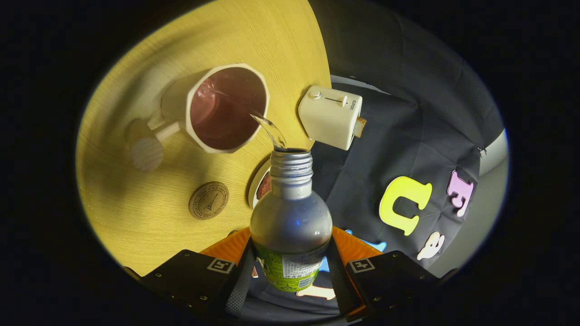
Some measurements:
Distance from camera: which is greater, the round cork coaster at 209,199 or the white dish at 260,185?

the white dish

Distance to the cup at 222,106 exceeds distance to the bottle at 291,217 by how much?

approximately 5.8 cm

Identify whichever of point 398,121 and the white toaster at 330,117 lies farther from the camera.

point 398,121

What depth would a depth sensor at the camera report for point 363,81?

approximately 69.8 cm

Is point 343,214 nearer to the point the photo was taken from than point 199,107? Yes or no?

no

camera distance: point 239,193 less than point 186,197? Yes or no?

no

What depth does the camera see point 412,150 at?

approximately 62.1 cm

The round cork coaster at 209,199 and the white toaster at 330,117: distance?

approximately 35.4 cm

